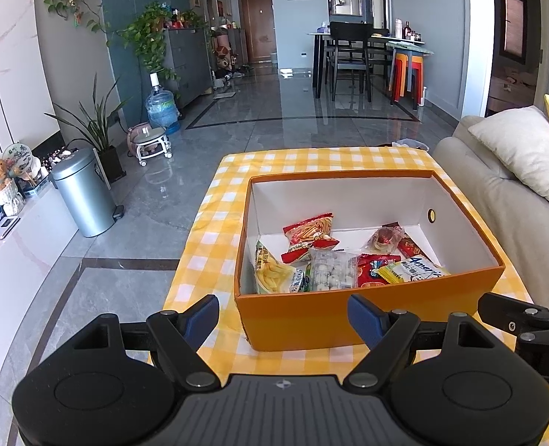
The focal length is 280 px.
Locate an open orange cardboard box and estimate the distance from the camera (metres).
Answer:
[318, 319], 0.258 metres

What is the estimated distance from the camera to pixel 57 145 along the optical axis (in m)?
1.27

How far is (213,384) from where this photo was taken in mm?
58

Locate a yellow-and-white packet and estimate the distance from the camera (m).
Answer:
(413, 269), 0.328 m

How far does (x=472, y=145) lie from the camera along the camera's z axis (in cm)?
73.2

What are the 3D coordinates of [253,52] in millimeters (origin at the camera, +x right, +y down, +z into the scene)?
(-465, -3584, 5040)

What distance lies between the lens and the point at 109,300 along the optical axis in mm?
880

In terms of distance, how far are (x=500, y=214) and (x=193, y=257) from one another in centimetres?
72.2

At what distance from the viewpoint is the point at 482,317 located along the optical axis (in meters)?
0.12

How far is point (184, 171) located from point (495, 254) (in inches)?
65.17

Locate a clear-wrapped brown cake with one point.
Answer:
(387, 238)

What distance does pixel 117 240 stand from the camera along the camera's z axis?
1.16 m

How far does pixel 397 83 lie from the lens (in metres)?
2.28

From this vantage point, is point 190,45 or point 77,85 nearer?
point 77,85

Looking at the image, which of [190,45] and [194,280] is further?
[190,45]

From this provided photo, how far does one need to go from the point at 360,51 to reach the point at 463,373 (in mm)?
3315

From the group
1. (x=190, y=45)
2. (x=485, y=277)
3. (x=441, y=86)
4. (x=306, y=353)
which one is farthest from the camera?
(x=190, y=45)

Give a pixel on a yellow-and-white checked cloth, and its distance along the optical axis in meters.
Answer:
(318, 159), 0.675 meters

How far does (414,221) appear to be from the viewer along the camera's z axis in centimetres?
44.8

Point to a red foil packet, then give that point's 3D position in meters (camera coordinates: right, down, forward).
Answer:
(374, 273), at (0.135, 0.067, 0.353)

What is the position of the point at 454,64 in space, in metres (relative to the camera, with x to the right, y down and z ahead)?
(1.550, -1.410, 1.740)

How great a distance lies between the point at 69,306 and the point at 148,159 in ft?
4.21
